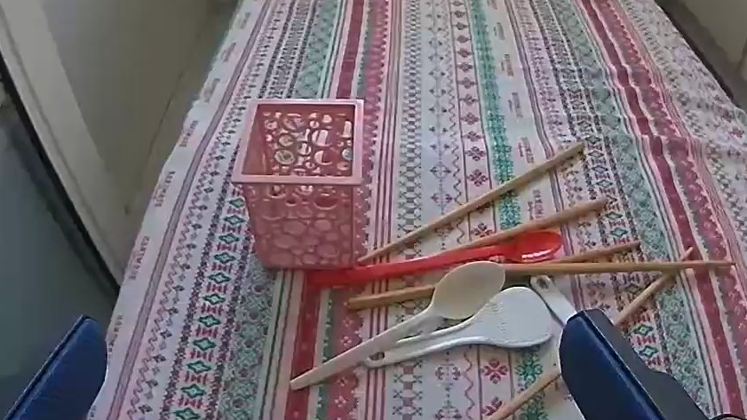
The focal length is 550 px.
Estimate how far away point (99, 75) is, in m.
0.769
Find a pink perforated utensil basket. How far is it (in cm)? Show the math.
Position in the image: (299, 154)
Opposite edges: (297, 101), (299, 268)
Apparent size = sqrt((299 - 297)^2 + (268 - 101)^2) = 167 px
True size ≈ 11.9 cm
Distance = focal length * true size / apparent size = 550 * 11.9 / 167 = 39.2 cm
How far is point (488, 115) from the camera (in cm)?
52.0
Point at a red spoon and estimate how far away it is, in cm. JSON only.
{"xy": [532, 246], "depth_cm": 39.3}
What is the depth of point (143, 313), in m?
0.368
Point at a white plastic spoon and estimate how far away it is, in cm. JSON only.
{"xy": [467, 286], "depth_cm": 36.6}
